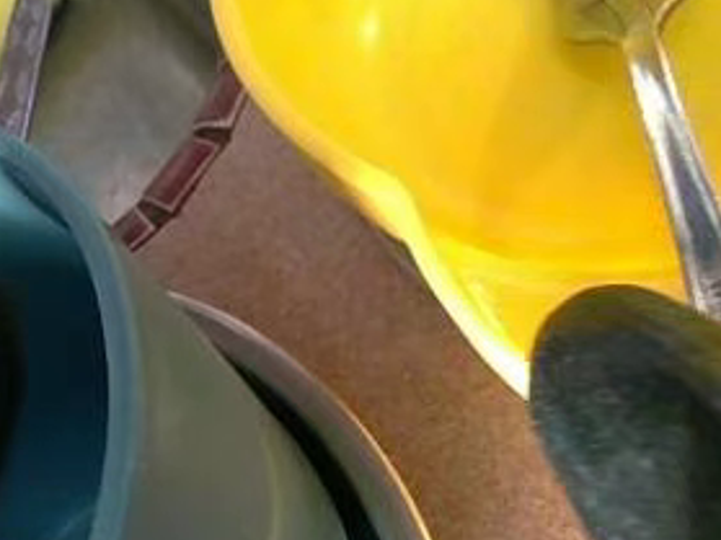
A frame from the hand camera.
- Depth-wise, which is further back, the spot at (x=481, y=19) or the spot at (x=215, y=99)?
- the spot at (x=215, y=99)
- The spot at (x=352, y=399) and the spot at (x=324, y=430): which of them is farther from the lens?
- the spot at (x=352, y=399)
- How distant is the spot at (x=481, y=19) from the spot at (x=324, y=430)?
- 78 mm
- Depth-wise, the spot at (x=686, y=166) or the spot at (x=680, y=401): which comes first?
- the spot at (x=680, y=401)
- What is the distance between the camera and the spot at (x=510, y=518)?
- 167 mm
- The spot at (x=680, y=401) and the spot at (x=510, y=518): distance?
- 88 mm
